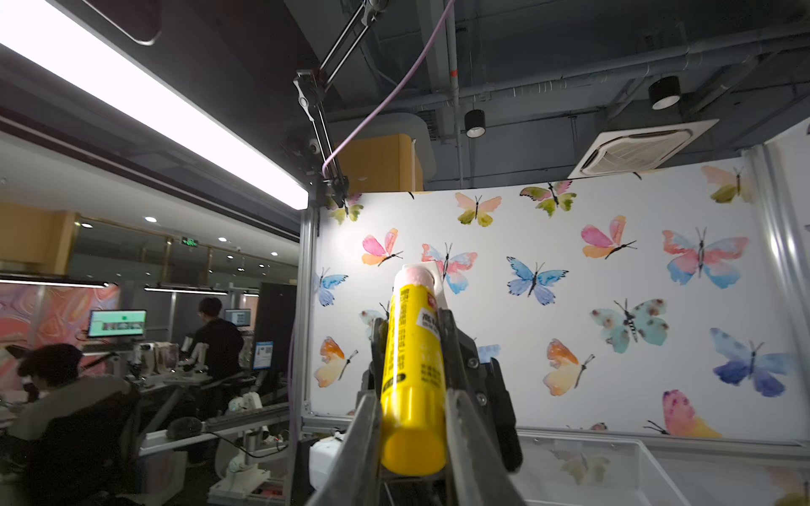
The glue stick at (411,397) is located 6 millimetres from the end effector's fingertips.
